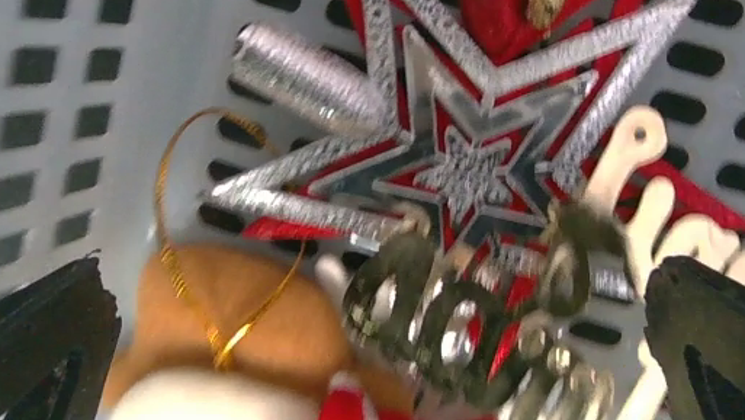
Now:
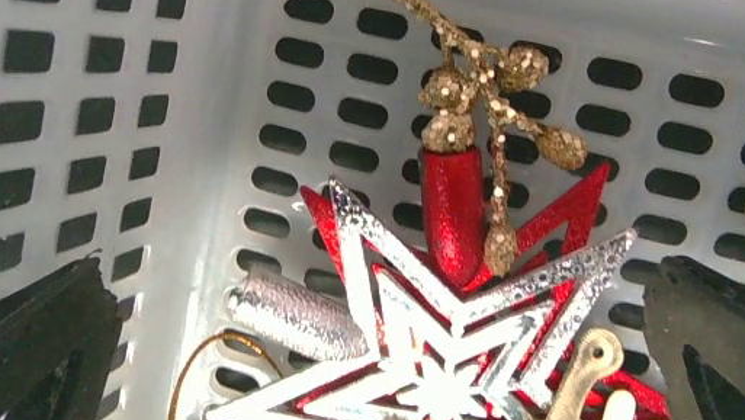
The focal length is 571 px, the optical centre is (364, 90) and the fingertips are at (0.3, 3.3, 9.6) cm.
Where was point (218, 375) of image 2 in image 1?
[213, 169]
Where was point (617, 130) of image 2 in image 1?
out of view
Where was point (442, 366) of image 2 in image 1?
[468, 145]
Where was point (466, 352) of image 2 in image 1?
[496, 129]
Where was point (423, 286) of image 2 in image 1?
[454, 48]
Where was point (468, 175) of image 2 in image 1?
out of view
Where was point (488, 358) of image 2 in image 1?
[519, 137]
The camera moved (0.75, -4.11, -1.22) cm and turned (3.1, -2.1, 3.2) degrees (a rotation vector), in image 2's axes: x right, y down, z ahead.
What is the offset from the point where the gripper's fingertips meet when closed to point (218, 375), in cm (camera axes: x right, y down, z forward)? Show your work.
In image 1: (213, 169)
Lens distortion: small
With the camera's turn undone = (213, 169) rotated by (-3.1, 2.1, -3.2) degrees = (239, 208)
Shift in y = 208 − 375 = -167 px
Pixels from centre = 208 − 90 = 118 px
Depth = (focal length × move down − pixels from centre × move ahead) / shift = (571 × (-4.11) − 118 × (-1.22)) / (-167) = (-2346.81 − (-143.96)) / (-167) = -2202.85 / (-167) = 13.2 cm
Right of the camera = (x − centre x) × depth / focal length = (218 − 364) × 13.2 / 571 = -3.4 cm
Down from the camera = (y − centre y) × depth / focal length = (375 − 90) × 13.2 / 571 = 6.6 cm
From the fingertips = (right, down, depth) − fingertips = (-3.4, 6.6, 13.2) − (0.3, 3.3, 9.6) = (-3.7, 3.3, 3.6) cm
Would the fingertips close on that exact spot? no
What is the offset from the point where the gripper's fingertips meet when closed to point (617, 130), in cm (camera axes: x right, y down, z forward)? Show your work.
In image 1: out of view, so can't triangulate
Estimated depth ≈ 11.3 cm
Right of the camera = (x − centre x) × depth / focal length = (617 − 364) × 11.3 / 571 = 5.0 cm
Down from the camera = (y − centre y) × depth / focal length = (130 − 90) × 11.3 / 571 = 0.8 cm
From the fingertips = (right, down, depth) − fingertips = (5.0, 0.8, 11.3) − (0.3, 3.3, 9.6) = (4.7, -2.5, 1.7) cm
Would the fingertips close on that exact spot? no
